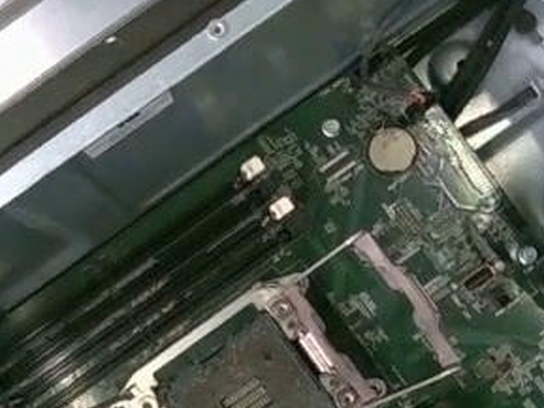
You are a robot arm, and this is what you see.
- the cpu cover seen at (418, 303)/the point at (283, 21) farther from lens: The cpu cover seen at (418, 303)
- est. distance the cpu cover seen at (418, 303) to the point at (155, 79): 18.2 centimetres
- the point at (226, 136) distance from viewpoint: 30.9 centimetres
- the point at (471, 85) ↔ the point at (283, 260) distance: 11.7 centimetres
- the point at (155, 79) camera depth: 18.0 centimetres
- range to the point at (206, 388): 31.1 centimetres
